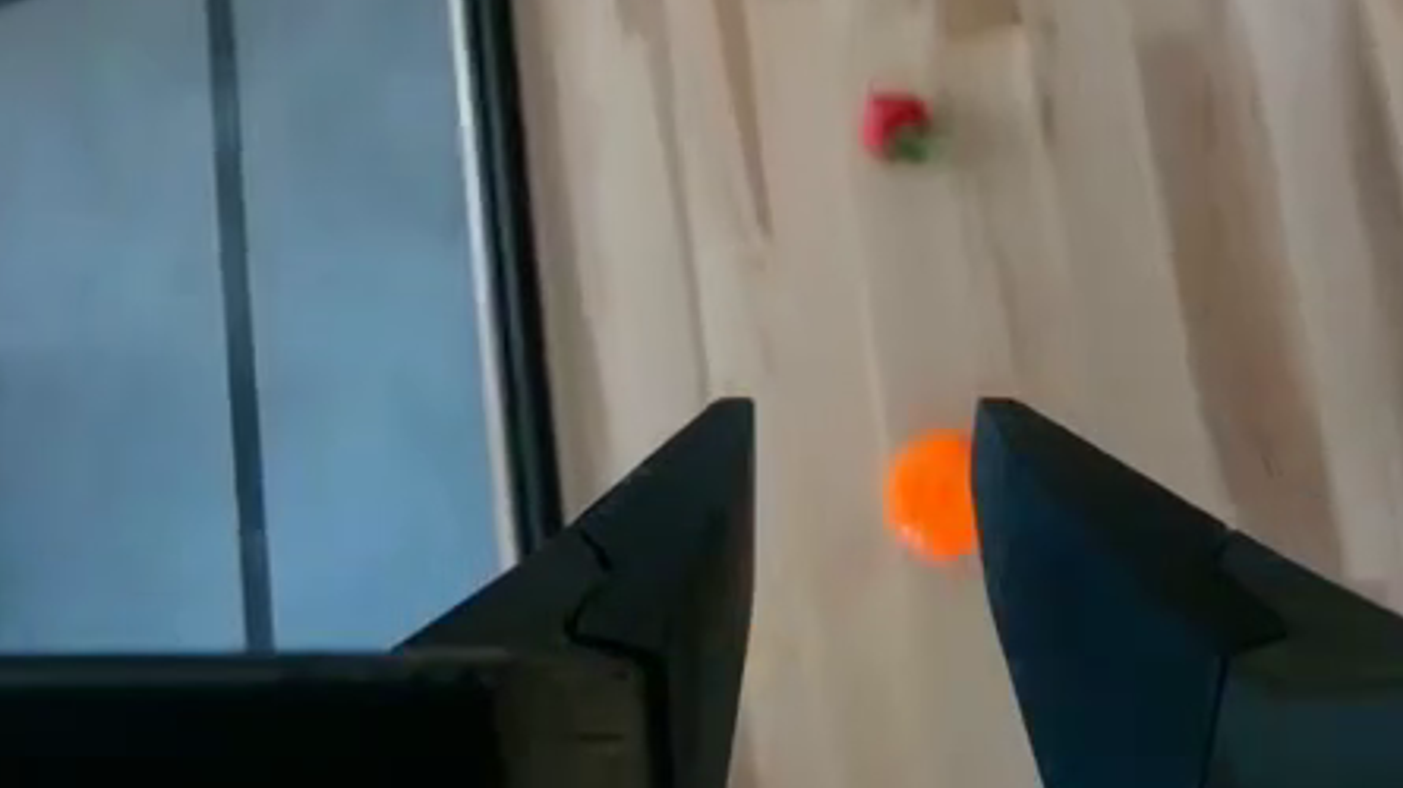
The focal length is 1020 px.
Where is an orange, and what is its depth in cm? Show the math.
Position in the image: (931, 515)
Edges: (923, 433), (933, 559)
Span in pixels = sqrt((933 - 923)^2 + (559 - 433)^2) = 126 px
Actual span ≈ 5.4 cm
Distance from the camera = focal length * actual span / span in pixels = 1020 * 5.4 / 126 = 43.7 cm
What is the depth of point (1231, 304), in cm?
41.3
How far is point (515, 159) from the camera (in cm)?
55.6
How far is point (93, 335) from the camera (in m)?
2.357
